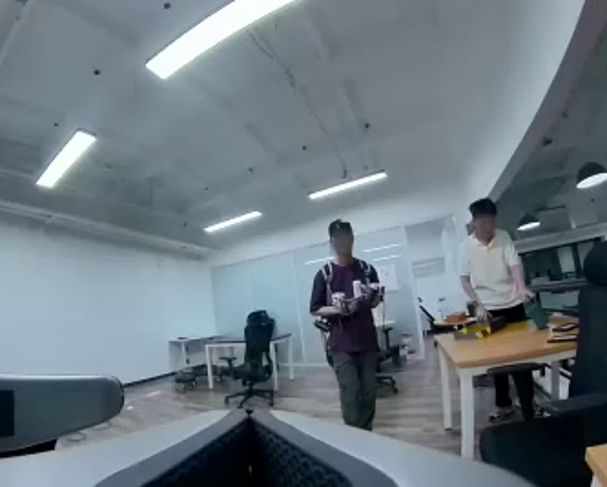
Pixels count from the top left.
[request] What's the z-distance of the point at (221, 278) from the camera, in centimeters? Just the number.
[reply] 560.9
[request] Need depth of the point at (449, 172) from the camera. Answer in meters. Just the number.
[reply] 4.525
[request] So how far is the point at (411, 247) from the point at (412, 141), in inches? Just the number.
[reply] 68.2
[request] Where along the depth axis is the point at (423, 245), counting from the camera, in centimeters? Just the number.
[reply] 466.6
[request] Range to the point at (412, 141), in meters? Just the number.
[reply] 4.362
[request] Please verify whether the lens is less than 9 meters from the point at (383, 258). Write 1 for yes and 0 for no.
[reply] 1
